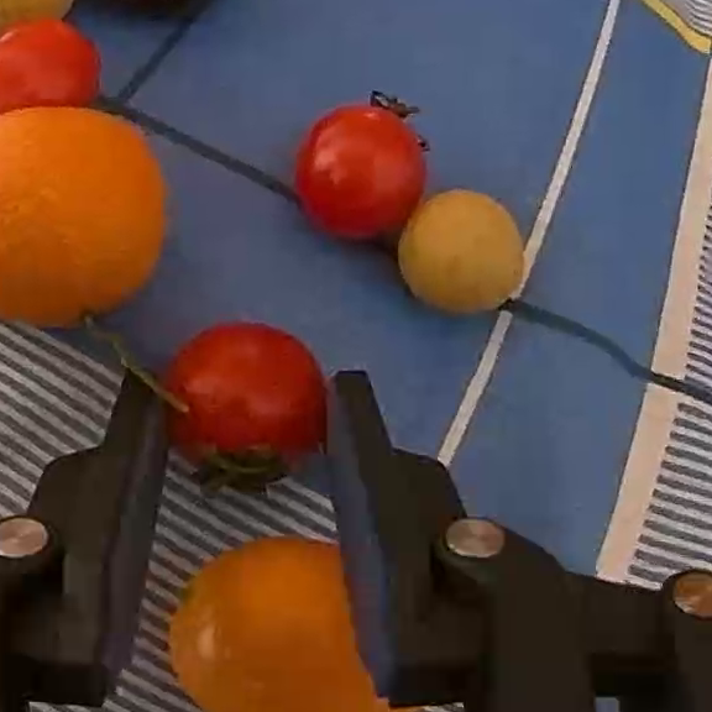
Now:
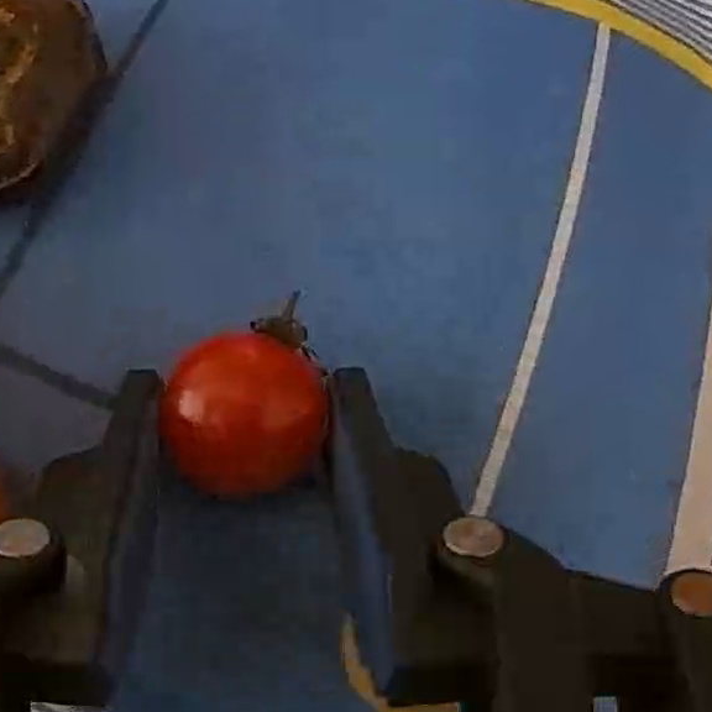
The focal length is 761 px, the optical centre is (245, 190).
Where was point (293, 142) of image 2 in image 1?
[387, 12]
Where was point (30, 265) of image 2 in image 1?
[172, 60]
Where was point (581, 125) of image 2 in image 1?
[596, 43]
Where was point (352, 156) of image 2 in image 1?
[431, 29]
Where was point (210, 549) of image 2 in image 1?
[307, 281]
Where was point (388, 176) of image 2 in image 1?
[456, 46]
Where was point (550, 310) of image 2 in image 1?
[570, 155]
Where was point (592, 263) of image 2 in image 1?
[601, 132]
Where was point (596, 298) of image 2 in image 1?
[603, 154]
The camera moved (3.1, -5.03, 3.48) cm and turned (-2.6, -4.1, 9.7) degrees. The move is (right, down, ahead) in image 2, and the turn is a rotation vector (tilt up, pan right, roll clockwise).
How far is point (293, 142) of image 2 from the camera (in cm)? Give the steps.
Match in image 1: (387, 12)
Lens distortion: small
Corrected for the turn = (387, 12) rotated by (2.6, 4.1, -9.7) degrees = (410, -54)
Parallax in y = -54 - 142 = -196 px
Pixels from centre = -54 - 190 = -244 px
Depth = (focal length * move down - pixels from centre * move ahead) / parallax = (761 * (-5.03) - (-244) * 3.48) / (-196) = (-3827.83 - (-849.12)) / (-196) = -2978.71 / (-196) = 15.2 cm
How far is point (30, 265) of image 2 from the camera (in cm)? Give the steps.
Match in image 1: (172, 60)
Lens distortion: small
Corrected for the turn = (172, 60) rotated by (2.6, 4.1, -9.7) degrees = (202, 35)
Parallax in y = 35 - 265 = -230 px
Pixels from centre = 35 - 190 = -155 px
Depth = (focal length * move down - pixels from centre * move ahead) / parallax = (761 * (-5.03) - (-155) * 3.48) / (-230) = (-3827.83 - (-539.4)) / (-230) = -3288.43 / (-230) = 14.3 cm
